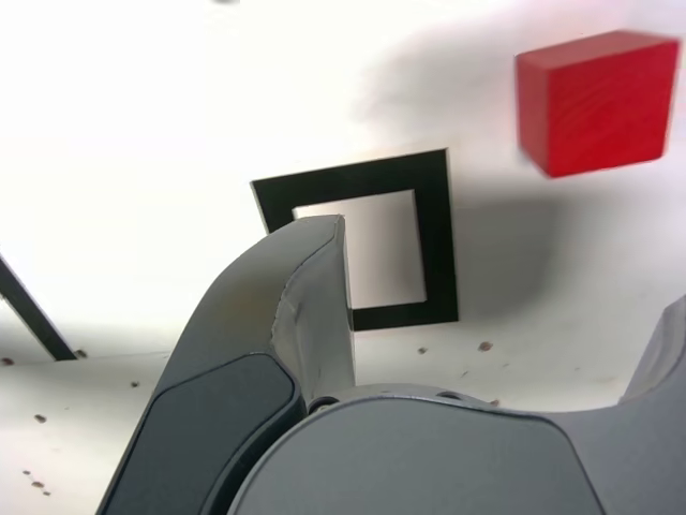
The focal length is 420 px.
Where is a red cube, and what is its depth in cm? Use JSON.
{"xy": [594, 96], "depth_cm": 14.0}
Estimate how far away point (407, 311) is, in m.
0.247
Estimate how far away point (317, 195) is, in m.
0.212
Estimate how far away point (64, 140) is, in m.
0.208
